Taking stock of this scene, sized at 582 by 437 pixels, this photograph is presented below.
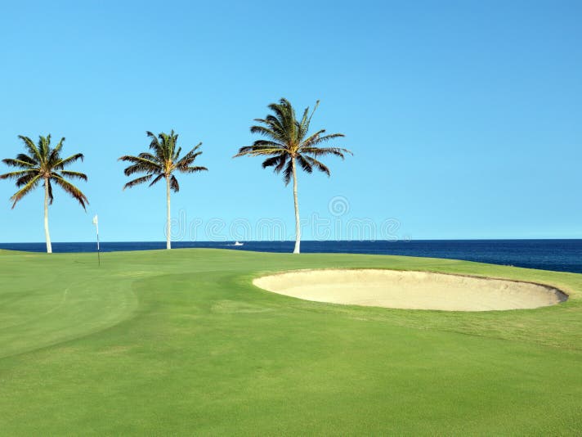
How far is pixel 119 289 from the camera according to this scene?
54.8ft

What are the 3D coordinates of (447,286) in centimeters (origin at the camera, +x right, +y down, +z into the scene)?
(783, 342, 2270)

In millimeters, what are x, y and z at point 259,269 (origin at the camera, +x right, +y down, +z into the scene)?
(-1673, 2718, 24003)

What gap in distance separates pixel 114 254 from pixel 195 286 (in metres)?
22.5

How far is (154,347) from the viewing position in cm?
860

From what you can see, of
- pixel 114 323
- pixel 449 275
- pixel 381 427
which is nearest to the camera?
pixel 381 427

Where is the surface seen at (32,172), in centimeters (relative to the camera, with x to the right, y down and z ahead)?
(-3107, -553, 5409)

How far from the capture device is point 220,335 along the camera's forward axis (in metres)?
9.46

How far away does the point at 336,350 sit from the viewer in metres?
8.29

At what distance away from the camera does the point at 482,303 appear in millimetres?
19858

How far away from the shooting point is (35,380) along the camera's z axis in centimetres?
668

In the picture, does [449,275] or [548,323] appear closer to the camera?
[548,323]

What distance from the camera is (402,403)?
564cm

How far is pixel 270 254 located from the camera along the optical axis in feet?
127

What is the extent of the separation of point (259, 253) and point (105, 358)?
31.3 m

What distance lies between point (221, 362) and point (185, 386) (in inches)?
48.5

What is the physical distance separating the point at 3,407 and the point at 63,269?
799 inches

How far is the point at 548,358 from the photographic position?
7766 millimetres

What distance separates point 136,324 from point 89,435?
6.22 m

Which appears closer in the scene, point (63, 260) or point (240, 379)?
point (240, 379)

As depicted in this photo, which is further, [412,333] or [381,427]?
[412,333]

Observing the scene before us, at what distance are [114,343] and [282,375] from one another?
4011 mm

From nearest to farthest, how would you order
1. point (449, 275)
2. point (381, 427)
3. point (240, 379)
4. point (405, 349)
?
point (381, 427), point (240, 379), point (405, 349), point (449, 275)
